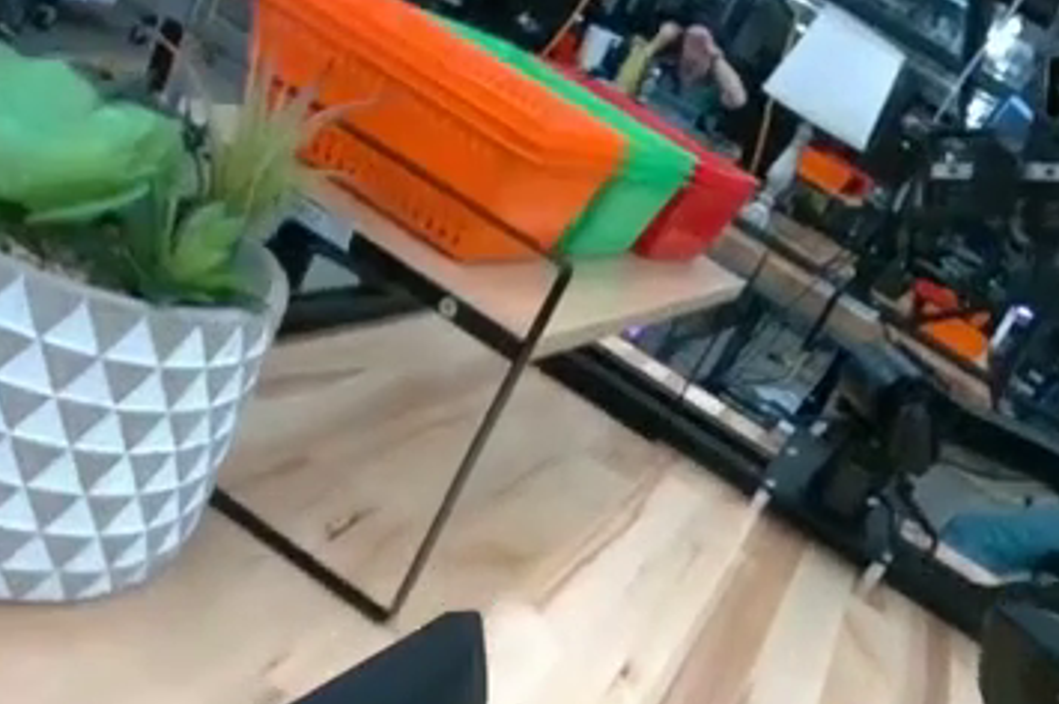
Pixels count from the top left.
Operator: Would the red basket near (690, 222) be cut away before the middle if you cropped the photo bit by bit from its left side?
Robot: no
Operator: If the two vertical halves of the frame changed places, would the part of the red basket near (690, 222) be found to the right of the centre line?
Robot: no
